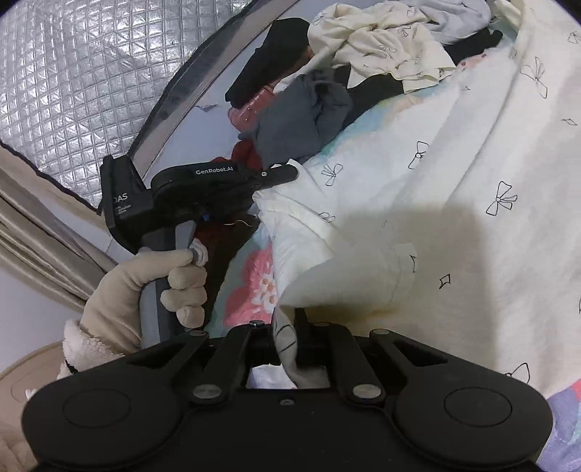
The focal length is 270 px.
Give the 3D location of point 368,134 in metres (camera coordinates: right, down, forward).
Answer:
(0.092, -0.131, 0.270)

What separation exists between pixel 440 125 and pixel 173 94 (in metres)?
0.88

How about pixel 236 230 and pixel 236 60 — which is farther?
pixel 236 60

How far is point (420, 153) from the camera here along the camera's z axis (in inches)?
7.76

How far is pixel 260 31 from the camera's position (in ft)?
2.28

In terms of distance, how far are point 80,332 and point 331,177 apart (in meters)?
0.31

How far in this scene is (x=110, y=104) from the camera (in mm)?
690

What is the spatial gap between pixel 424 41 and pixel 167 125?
85.3cm

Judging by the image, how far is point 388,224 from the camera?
192 mm

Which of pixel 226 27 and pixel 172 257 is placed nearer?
pixel 172 257

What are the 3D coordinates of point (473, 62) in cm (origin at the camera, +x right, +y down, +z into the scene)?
(19.1, -19.3, 17.2)

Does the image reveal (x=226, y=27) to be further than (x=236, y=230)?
Yes

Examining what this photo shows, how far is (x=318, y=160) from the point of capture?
324mm

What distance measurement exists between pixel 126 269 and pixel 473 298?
265mm

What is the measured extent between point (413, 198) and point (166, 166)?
3.051 feet

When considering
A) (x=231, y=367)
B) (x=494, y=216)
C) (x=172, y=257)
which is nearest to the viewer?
(x=231, y=367)

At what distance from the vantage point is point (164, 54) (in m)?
0.63

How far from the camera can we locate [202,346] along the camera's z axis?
0.08 metres

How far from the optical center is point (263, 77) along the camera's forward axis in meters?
0.57

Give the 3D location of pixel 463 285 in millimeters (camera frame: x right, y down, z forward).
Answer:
(101, 19, 129)

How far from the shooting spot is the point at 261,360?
9.7cm

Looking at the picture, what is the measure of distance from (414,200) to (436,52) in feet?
0.69

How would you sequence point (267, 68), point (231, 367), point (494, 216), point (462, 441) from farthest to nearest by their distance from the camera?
point (267, 68)
point (494, 216)
point (231, 367)
point (462, 441)
